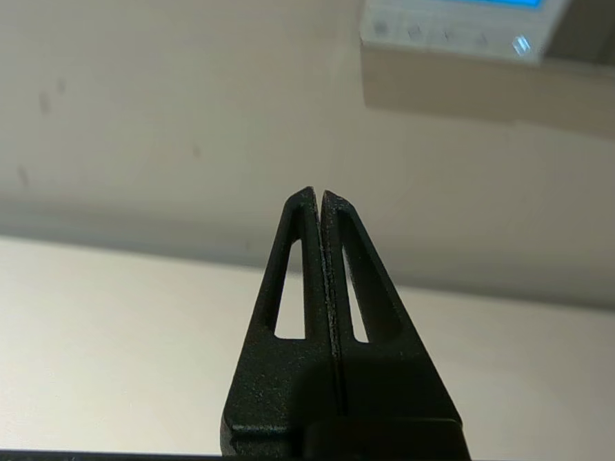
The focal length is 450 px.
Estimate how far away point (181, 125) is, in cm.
28.2
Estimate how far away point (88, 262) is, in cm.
32.7
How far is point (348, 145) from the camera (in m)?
0.28
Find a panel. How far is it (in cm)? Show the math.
Location: (467, 6)
Opposite edges: (362, 15), (562, 15)
Apparent span = 562 − 362 = 200 px
True span ≈ 8.9 cm
Depth = focal length × true span ÷ apparent span = 450 × 8.9 ÷ 200 = 20.0 cm
